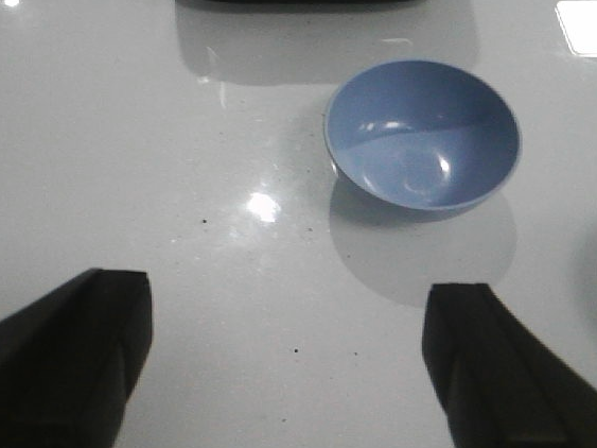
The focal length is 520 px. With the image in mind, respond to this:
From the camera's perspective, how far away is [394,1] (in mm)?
477

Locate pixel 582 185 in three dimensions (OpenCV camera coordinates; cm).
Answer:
(21.6, -3.0, 39.9)

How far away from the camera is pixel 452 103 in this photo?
0.40 m

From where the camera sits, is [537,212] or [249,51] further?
[249,51]

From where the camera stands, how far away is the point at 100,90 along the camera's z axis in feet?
1.45

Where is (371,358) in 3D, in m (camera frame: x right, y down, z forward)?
(0.047, 0.085, 0.338)

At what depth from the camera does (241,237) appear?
0.38m

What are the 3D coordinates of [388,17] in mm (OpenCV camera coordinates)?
(87, -198, 491)

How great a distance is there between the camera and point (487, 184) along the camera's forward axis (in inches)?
13.80

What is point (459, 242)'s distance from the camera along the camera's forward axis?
0.38 metres

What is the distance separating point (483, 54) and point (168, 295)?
0.34 m

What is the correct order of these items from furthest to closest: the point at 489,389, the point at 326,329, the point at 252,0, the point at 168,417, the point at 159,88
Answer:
the point at 252,0, the point at 159,88, the point at 326,329, the point at 168,417, the point at 489,389

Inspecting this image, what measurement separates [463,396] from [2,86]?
477 millimetres

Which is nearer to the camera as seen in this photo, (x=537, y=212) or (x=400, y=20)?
(x=537, y=212)

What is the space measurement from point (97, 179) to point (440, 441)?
11.76 inches

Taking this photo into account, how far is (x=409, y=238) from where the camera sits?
379 millimetres

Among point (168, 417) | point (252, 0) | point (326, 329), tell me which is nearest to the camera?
point (168, 417)

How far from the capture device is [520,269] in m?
0.37

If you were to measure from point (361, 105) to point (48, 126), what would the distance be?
0.26 m

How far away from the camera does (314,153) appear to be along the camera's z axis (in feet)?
1.36

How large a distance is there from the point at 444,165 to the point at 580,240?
0.11 metres

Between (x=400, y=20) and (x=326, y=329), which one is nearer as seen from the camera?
(x=326, y=329)

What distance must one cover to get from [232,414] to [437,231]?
187 millimetres
